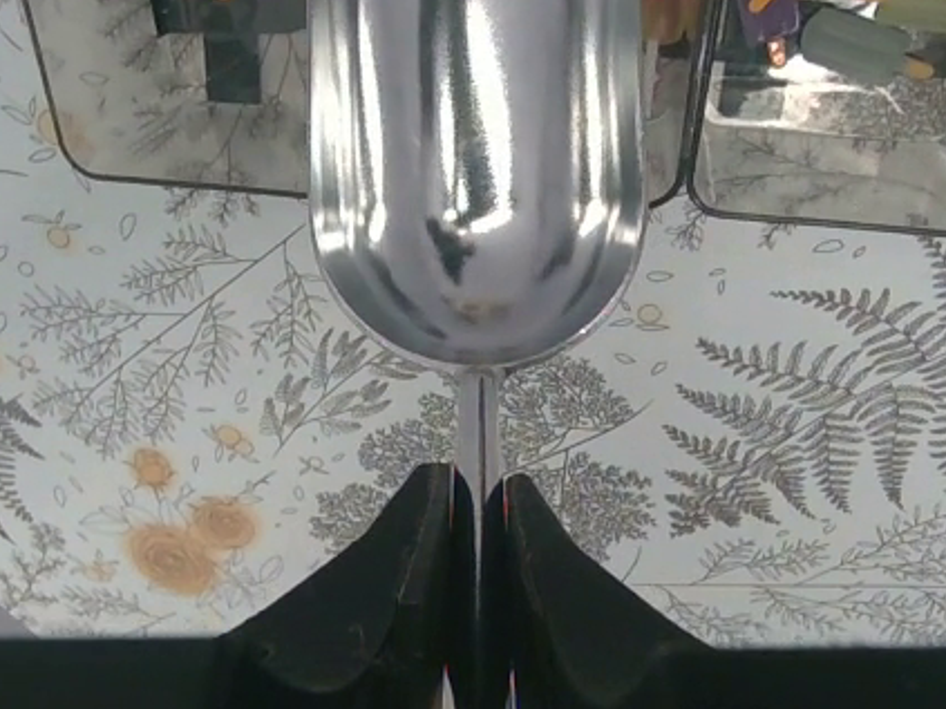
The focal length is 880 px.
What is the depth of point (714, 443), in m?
0.314
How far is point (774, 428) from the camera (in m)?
0.306
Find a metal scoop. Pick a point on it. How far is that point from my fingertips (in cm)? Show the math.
Where the fingertips would meet: at (473, 483), depth ≈ 14.9 cm
Metal scoop: at (477, 34), depth ≈ 12.3 cm
Ahead = object depth - fingertip depth = 12.3 - 14.9 = -2.6 cm
Right of the fingertips ≈ 0.1 cm
Down from the fingertips ≈ -6.6 cm
Total distance = √(ahead² + right² + down²) = √((-2.6)² + 0.1² + (-6.6)²) = 7.1 cm
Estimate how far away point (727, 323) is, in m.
0.286
